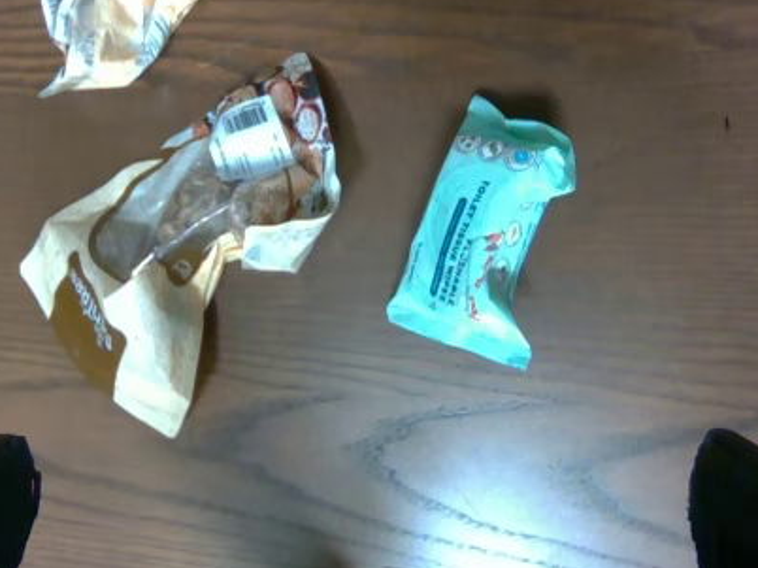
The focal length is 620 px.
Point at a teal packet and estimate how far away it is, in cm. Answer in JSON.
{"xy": [481, 231], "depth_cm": 28.0}
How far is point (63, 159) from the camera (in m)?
0.39
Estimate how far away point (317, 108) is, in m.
0.32
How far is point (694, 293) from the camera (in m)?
0.31
